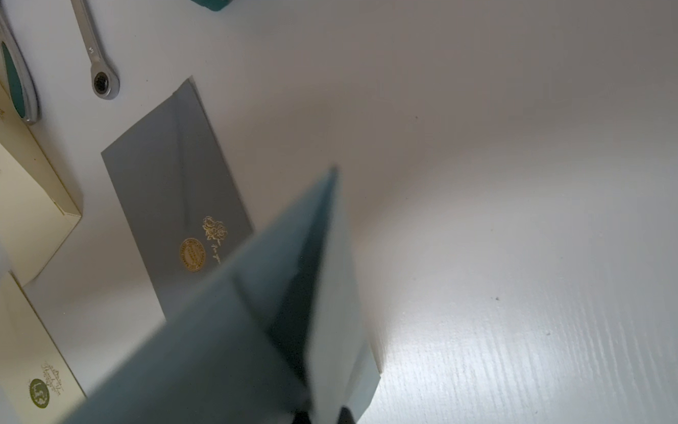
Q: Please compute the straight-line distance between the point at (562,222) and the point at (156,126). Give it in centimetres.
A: Roughly 29.2 centimetres
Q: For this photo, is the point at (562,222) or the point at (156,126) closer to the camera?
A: The point at (562,222)
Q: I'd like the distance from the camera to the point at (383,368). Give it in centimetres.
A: Roughly 22.9 centimetres
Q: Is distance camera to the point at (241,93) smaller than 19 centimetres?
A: Nope
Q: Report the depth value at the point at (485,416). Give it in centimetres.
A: Roughly 21.2 centimetres
